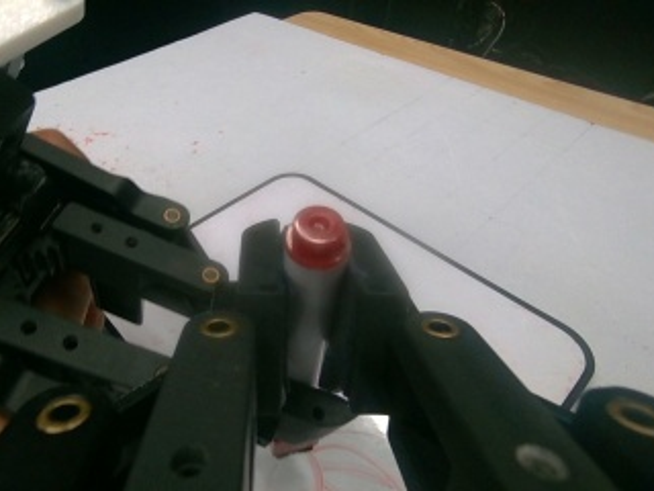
Measured from the camera, the red cap is 10cm away.
